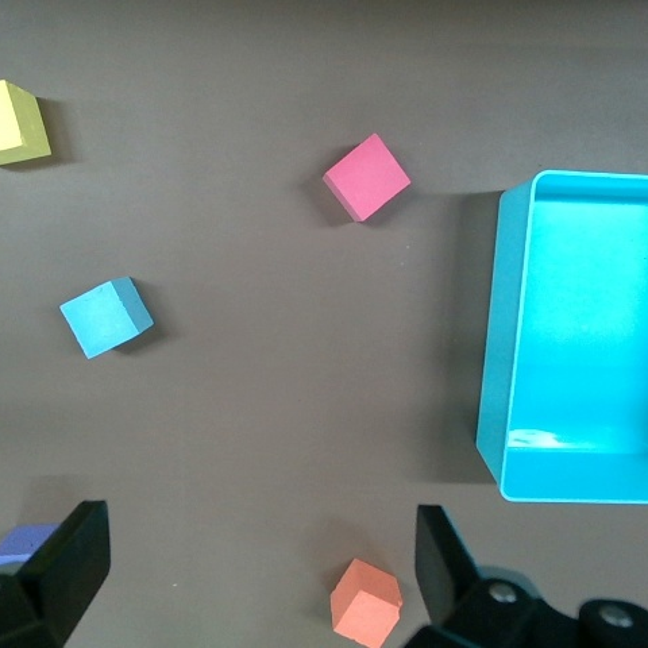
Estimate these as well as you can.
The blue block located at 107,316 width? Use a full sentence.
Width-wise, the blue block located at 107,316 comes in at 7.6 centimetres.
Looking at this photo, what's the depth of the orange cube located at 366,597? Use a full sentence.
The camera sees the orange cube located at 366,597 at a depth of 58.0 centimetres.
